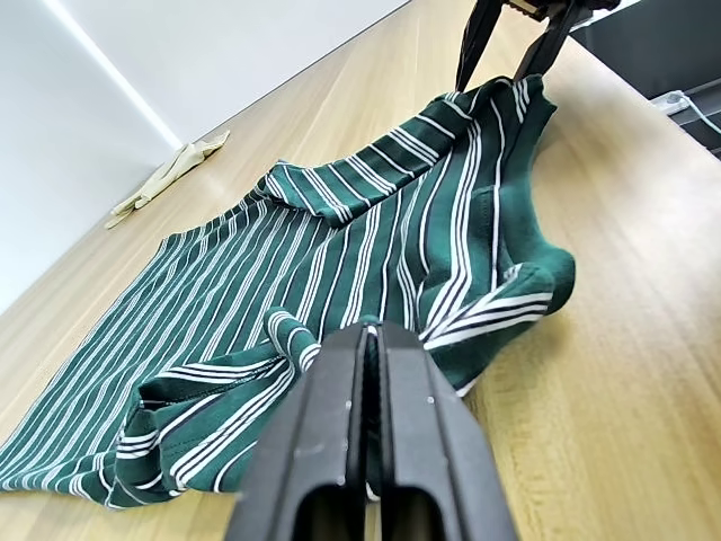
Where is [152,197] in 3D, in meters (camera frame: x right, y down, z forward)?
(-0.457, -0.195, 0.722)

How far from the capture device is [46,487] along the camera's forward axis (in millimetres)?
204

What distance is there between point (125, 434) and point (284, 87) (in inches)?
35.62

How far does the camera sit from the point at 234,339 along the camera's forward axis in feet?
0.725

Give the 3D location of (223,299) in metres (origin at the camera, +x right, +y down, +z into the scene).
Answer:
(-0.113, 0.007, 0.265)

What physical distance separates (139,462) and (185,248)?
0.294 m

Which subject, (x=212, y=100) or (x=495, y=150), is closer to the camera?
(x=495, y=150)

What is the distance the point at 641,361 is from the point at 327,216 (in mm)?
201

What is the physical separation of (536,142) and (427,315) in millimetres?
137

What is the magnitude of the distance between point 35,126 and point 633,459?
108.1cm

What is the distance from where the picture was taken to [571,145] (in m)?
0.192

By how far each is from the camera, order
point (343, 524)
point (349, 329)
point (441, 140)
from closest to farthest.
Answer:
point (343, 524), point (349, 329), point (441, 140)

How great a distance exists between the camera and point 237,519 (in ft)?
0.170

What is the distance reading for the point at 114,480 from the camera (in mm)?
174

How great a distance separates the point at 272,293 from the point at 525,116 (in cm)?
19.2

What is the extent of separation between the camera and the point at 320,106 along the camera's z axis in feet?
1.827

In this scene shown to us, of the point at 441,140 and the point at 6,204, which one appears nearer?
the point at 441,140

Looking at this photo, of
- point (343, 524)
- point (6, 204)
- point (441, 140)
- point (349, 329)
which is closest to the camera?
point (343, 524)

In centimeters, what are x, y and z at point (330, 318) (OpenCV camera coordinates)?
(-1.9, 1.4, 16.5)

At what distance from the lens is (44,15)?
752 millimetres

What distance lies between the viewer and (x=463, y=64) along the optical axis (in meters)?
0.246

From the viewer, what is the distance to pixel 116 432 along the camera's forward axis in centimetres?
21.6

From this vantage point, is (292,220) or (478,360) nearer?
(478,360)
